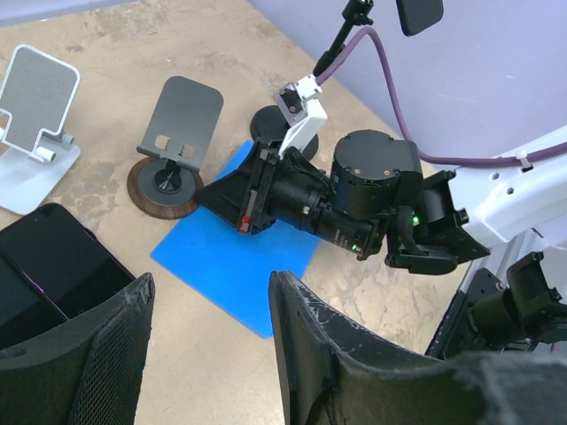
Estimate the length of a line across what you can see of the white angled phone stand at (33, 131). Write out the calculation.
Actual span ≈ 15.9 cm
Endpoints: (0, 205), (65, 63)
Span in the image = √((65 − 0)² + (205 − 63)²) = 156 px
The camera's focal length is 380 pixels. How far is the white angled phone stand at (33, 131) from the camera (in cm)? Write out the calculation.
Distance from the camera = focal length × actual span ÷ span in the image = 380 × 15.9 ÷ 156 = 38.7 cm
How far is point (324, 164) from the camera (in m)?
0.600
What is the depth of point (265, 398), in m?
0.384
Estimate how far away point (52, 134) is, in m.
0.368
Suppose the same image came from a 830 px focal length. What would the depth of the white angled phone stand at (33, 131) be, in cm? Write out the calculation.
Distance from the camera = focal length × actual span ÷ span in the image = 830 × 15.9 ÷ 156 = 84.6 cm
